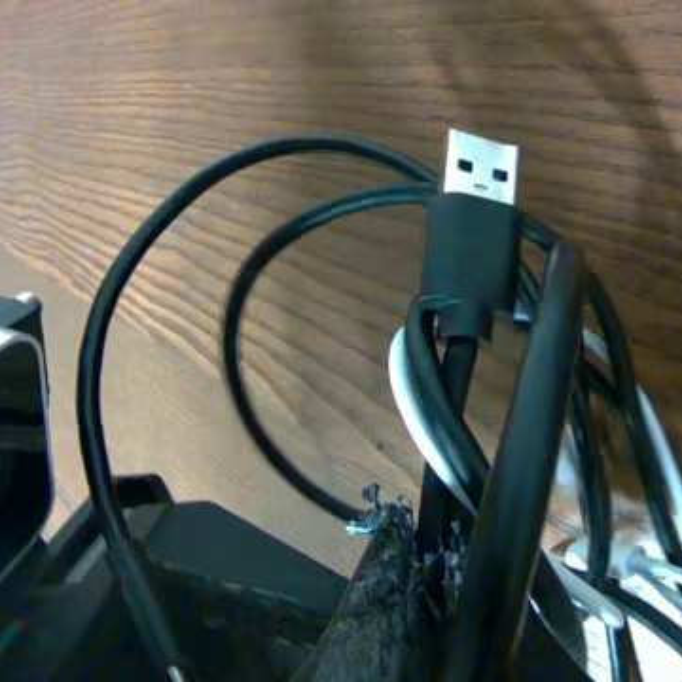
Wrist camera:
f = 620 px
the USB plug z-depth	12 cm
